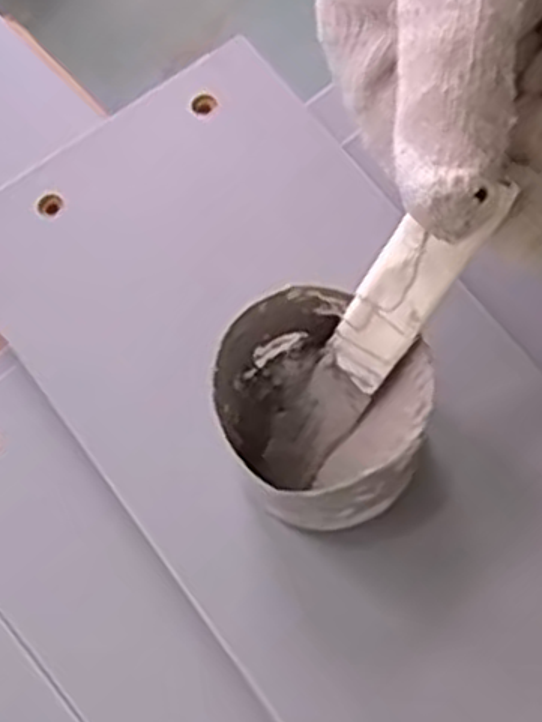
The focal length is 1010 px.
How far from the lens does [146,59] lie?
124.2 centimetres

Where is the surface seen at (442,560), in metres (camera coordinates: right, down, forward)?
(0.051, 0.059, 0.293)

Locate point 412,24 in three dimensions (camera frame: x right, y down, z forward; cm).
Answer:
(3.1, -7.3, 22.2)

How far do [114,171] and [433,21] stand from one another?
16.2 cm

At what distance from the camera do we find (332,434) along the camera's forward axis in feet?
0.937

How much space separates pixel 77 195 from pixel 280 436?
119 mm

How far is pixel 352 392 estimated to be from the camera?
0.919ft

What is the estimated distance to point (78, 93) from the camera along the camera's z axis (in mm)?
1205

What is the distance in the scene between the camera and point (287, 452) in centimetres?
29.2

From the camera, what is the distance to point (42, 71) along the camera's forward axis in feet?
3.955

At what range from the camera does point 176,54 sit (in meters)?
1.245

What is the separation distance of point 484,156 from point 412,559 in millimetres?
126

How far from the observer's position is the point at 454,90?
219 mm

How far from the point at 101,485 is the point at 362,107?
6.23 inches

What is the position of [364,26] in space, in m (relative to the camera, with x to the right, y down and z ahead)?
(0.023, -0.080, 0.244)

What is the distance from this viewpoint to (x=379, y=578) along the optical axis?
0.295 metres
